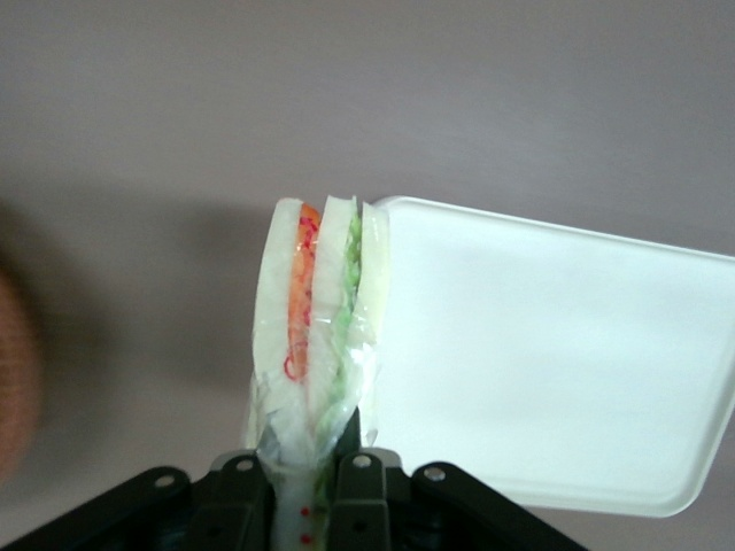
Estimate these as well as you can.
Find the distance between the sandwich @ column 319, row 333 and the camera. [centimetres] 13.6 centimetres
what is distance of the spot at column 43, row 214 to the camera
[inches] 13.4 inches
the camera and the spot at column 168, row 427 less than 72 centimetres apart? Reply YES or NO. YES
